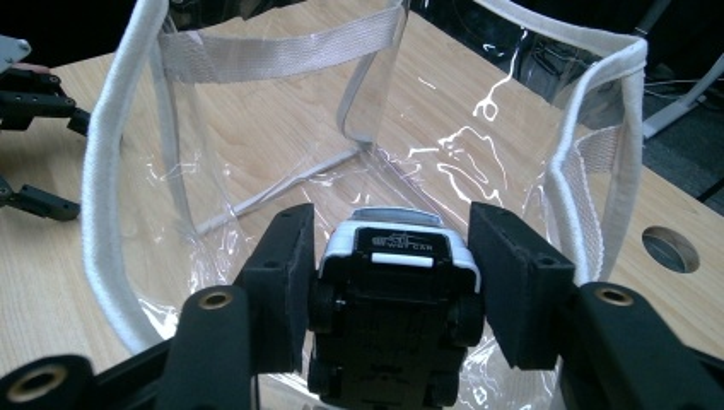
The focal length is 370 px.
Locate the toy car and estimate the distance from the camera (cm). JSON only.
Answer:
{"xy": [397, 299], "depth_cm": 8.5}

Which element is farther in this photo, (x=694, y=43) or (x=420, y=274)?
(x=694, y=43)

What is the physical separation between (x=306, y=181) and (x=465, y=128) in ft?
0.612

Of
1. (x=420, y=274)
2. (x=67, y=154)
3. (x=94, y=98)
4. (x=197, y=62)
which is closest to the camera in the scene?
(x=420, y=274)

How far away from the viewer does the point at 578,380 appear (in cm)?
6.4

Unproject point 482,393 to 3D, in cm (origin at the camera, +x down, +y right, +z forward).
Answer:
(12.9, 8.2, 25.1)

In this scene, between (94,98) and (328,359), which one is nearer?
(328,359)

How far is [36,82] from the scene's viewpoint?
12.13 inches

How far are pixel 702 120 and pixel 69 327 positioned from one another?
1993 millimetres

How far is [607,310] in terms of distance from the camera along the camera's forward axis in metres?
0.061

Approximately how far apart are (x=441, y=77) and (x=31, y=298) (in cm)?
44.7

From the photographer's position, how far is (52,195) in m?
0.280

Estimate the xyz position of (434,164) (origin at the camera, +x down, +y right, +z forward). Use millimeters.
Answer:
(-40, 73, 371)

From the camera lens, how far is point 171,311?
270mm

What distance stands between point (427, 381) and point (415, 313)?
0.067ft

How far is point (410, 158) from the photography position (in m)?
0.374

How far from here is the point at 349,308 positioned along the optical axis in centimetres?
8.6

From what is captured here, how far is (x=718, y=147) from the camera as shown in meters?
1.358
